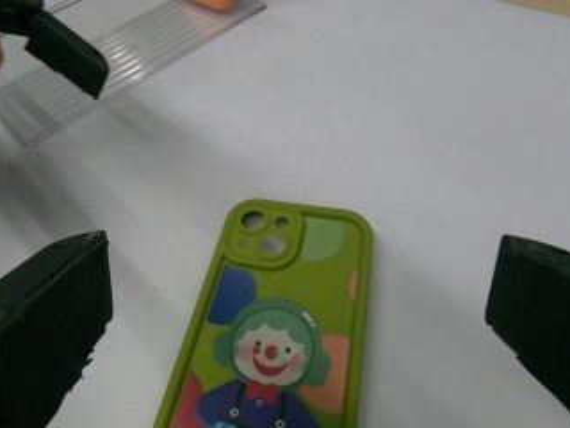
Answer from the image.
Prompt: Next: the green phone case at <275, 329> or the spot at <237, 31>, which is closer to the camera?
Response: the green phone case at <275, 329>

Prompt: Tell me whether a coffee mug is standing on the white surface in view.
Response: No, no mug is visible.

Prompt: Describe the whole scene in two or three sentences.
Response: A green phone case printed with a cartoon clown and colourful round patches lies on a plain white surface, between dark gripper fingers at the left and right edges. Behind it at the upper left is a clear ribbed tray or panel, with part of an orange object at the top and another black piece reaching in from the left.

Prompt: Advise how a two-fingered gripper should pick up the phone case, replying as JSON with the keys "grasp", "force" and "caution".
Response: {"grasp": "close the fingers on the two long side edges", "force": "gentle to moderate", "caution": "avoid squeezing hard enough to bend the case or scraping its printed picture"}

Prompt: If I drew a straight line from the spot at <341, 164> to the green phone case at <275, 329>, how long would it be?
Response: 113 millimetres

